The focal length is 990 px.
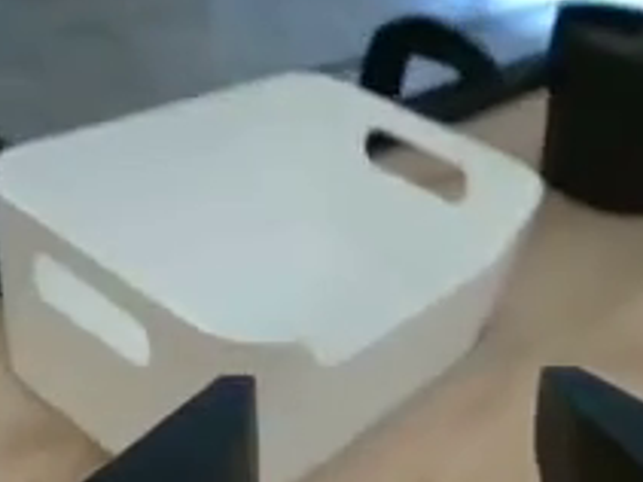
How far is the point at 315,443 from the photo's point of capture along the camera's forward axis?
1.187ft

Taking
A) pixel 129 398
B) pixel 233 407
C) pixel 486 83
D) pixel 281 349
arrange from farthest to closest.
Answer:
1. pixel 486 83
2. pixel 129 398
3. pixel 281 349
4. pixel 233 407

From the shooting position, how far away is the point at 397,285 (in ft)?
1.496

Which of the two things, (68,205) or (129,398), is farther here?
(68,205)

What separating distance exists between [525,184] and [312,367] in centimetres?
15.6

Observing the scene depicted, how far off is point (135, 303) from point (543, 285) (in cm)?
27.8

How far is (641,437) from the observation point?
0.283 ft

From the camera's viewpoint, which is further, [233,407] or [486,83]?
[486,83]

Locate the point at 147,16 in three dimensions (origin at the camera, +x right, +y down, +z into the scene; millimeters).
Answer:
(-519, -669, 2940)

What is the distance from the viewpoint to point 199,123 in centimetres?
43.2

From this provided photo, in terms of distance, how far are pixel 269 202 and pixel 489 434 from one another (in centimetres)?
15.4

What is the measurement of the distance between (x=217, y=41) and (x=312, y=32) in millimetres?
315

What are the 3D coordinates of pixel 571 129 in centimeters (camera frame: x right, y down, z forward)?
(14.8, -6.6, 59.0)

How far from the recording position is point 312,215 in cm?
48.5

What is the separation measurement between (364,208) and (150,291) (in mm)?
181

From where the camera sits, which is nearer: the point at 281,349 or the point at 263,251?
the point at 281,349

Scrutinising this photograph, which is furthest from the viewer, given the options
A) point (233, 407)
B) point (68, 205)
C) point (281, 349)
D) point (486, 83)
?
point (486, 83)

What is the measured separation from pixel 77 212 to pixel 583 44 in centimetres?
32.3

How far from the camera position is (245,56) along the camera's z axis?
2753 mm

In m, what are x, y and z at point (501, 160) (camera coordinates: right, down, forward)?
(0.079, -0.035, 0.436)

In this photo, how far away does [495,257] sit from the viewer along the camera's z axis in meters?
0.398

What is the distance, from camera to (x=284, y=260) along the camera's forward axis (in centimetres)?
48.7

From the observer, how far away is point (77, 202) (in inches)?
15.27
